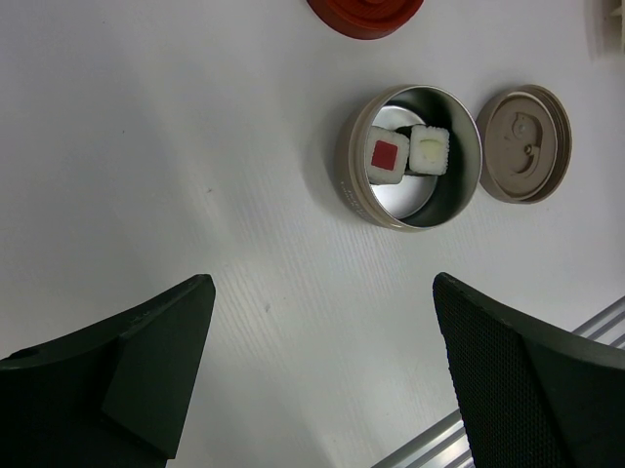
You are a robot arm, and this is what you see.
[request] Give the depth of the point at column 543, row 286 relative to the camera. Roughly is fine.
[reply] Estimated at 42 centimetres.
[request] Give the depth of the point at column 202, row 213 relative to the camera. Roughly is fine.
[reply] Estimated at 29 centimetres.
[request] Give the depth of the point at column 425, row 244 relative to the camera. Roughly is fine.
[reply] Estimated at 36 centimetres.
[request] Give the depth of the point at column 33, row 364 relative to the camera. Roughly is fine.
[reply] Estimated at 6 centimetres.
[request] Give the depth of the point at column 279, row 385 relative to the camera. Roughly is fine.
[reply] Estimated at 32 centimetres.
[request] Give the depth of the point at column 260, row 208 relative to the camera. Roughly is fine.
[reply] Estimated at 30 centimetres.
